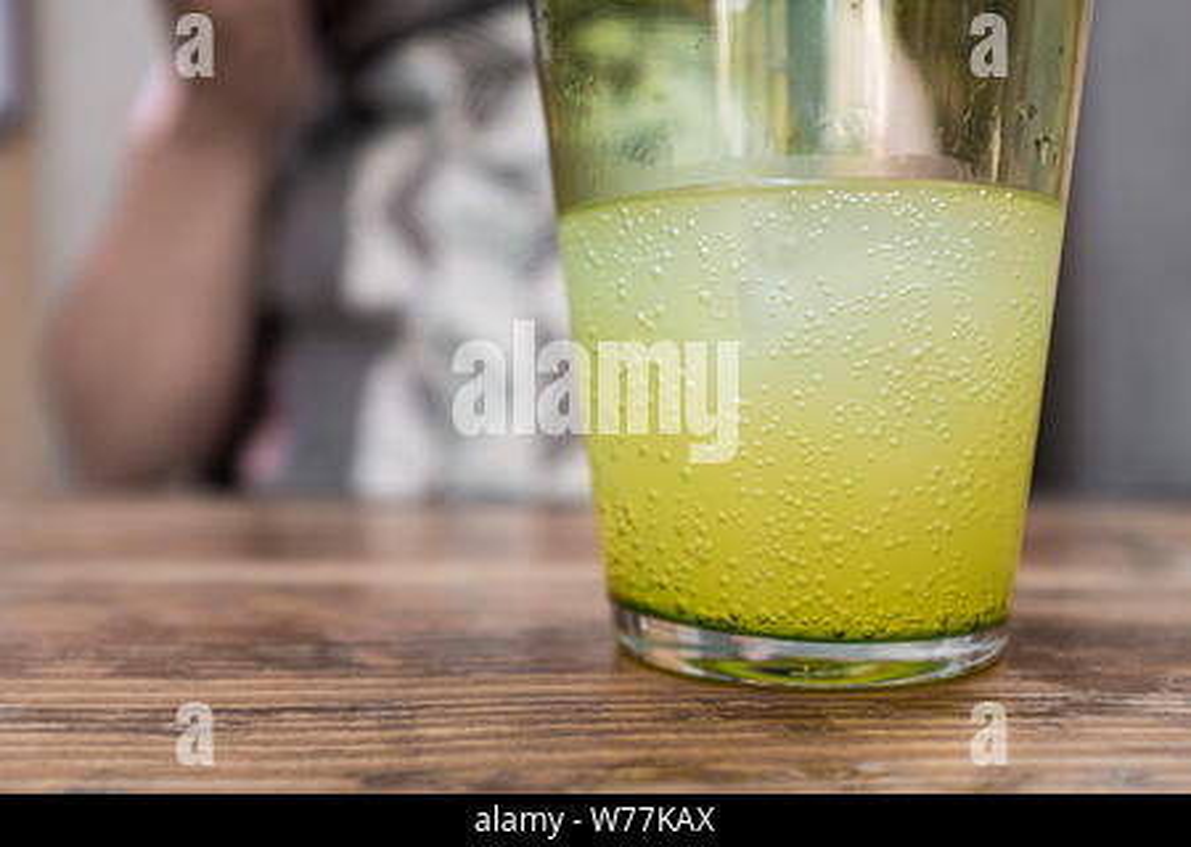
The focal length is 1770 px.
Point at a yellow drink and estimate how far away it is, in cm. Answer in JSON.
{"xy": [827, 401], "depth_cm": 25.6}
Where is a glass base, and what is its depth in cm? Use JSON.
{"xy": [803, 655], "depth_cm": 25.9}
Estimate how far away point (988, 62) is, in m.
0.26
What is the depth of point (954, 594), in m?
0.27
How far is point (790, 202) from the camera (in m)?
0.25
